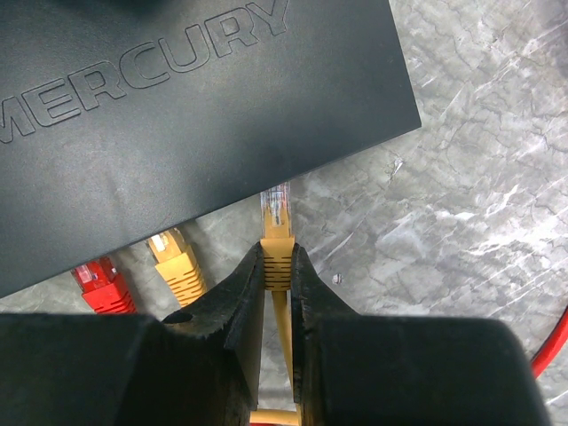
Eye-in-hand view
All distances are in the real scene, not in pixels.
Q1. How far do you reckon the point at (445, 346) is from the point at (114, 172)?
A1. 10.9 centimetres

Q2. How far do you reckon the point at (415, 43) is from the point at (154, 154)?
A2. 10.8 centimetres

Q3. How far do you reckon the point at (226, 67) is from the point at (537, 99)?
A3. 13.4 centimetres

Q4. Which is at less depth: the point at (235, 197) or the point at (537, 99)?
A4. The point at (235, 197)

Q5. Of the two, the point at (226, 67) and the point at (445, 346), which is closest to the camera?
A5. The point at (445, 346)

